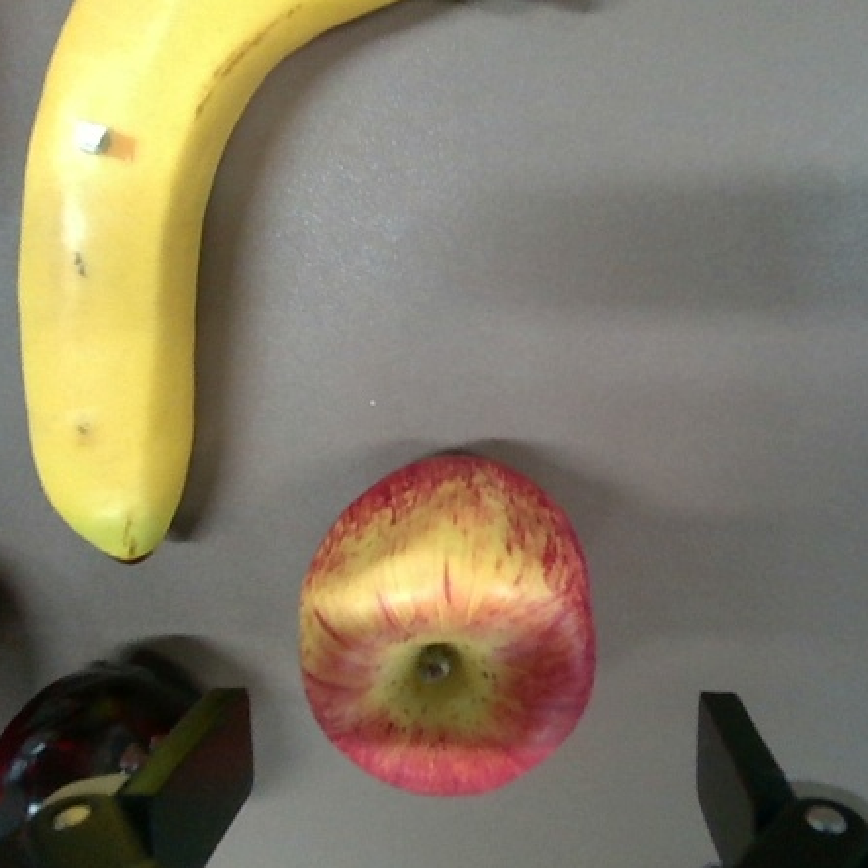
1. how far to the banana from gripper tips in each direction
(in inches)
2.5 inches left, then 5.7 inches up, then 0.1 inches forward
2. What's the spacing between the jaw tips and the apple near (443, 614) (inches)?
~1.2 inches
